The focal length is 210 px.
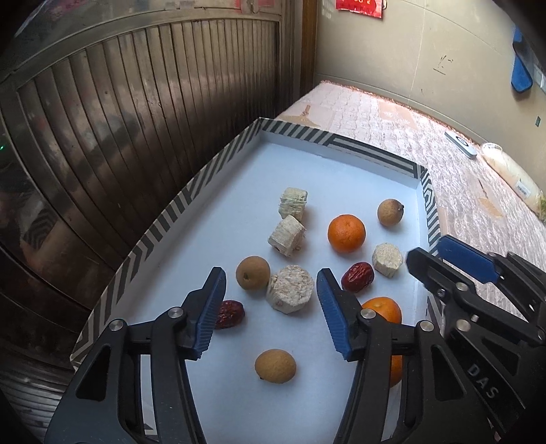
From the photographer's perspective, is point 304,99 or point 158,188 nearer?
point 158,188

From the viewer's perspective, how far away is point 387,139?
0.298 meters

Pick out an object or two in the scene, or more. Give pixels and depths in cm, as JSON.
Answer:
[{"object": "tray", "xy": [190, 201], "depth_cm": 17.8}, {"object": "mandarin", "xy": [346, 233], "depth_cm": 15.3}, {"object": "red date", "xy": [230, 313], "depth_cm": 12.4}, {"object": "pale round chunk", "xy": [290, 288], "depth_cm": 13.2}, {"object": "brown longan", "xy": [253, 273], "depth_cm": 13.7}, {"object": "darker longan", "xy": [390, 212], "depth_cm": 16.8}]

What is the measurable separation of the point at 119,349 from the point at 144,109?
0.896 ft

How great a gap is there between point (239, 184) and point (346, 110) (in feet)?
1.009

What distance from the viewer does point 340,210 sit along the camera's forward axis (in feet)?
0.646

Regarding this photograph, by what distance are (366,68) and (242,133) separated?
26.19 inches

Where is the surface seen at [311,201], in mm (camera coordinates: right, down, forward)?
(41, -21, 204)

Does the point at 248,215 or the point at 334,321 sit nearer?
the point at 334,321

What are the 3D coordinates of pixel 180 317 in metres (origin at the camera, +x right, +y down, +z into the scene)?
(-0.035, 0.037, 0.071)

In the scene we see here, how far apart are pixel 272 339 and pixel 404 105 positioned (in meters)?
0.645

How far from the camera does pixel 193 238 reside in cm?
17.8

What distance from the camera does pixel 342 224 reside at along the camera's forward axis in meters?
0.157

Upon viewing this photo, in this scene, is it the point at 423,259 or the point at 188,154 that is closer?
the point at 423,259

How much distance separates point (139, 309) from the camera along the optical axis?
0.442ft

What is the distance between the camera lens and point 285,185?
0.217m

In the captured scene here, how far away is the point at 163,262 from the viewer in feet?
0.527

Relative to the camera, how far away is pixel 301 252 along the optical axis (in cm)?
17.0
